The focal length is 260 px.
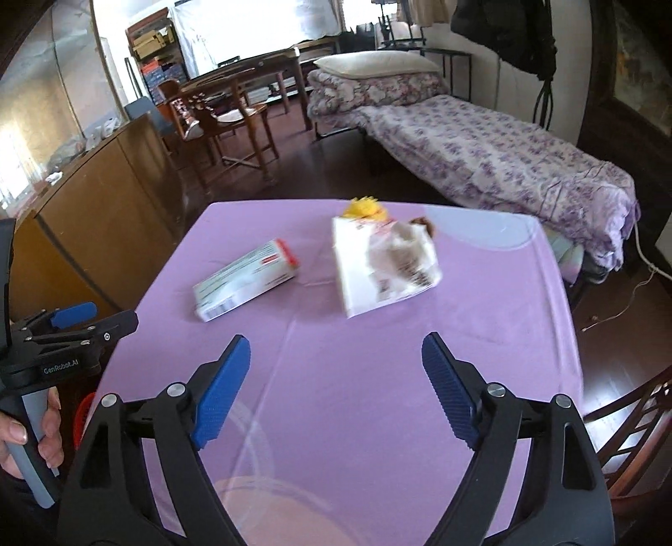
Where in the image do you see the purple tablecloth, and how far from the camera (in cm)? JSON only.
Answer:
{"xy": [357, 378], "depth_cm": 17.8}

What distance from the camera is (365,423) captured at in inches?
6.08

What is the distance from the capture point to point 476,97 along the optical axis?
1288mm

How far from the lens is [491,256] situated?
22.9 cm

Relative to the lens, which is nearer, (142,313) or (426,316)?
(426,316)

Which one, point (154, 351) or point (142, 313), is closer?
point (154, 351)

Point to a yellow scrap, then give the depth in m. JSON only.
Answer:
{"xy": [364, 208], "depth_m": 0.246}

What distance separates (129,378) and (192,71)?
11.382ft

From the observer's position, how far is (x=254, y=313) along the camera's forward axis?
23.0 centimetres

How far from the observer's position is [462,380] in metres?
0.075

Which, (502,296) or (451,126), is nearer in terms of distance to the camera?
(502,296)

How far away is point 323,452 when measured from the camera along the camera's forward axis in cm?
14.4

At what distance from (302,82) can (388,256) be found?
202.9cm

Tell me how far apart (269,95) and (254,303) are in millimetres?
3406

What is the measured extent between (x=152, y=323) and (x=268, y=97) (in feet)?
11.090

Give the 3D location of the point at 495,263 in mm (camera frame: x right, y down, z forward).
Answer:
(157, -6, 223)

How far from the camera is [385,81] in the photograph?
1099mm

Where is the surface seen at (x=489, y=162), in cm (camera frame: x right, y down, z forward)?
(43.7, -30.7, 60.5)

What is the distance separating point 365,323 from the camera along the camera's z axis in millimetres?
207

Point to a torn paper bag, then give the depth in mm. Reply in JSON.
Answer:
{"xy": [384, 265], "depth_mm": 206}

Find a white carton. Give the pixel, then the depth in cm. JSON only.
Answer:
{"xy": [246, 279], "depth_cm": 23.1}
